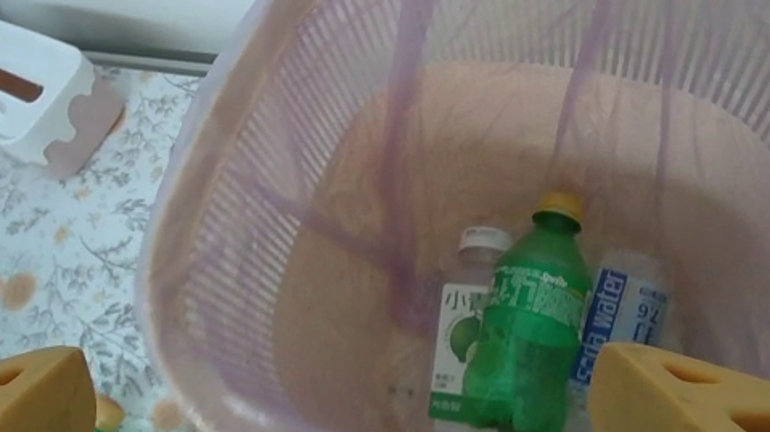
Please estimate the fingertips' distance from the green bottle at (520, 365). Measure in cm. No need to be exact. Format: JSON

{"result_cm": 32}

